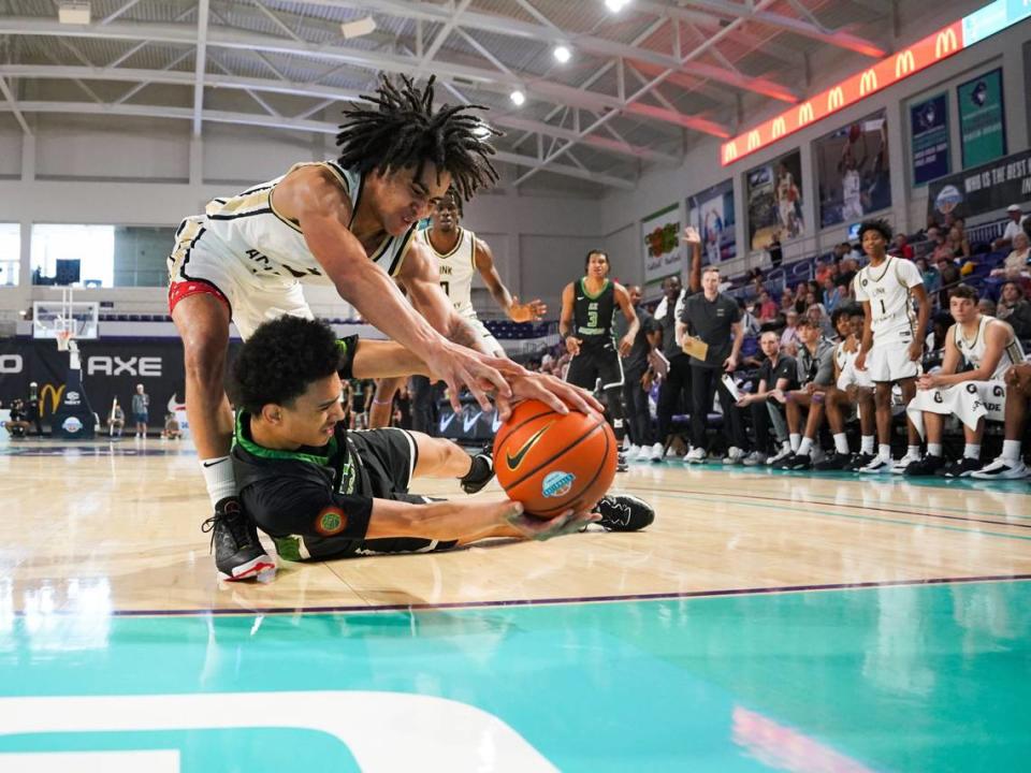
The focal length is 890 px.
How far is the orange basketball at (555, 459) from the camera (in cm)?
213.1
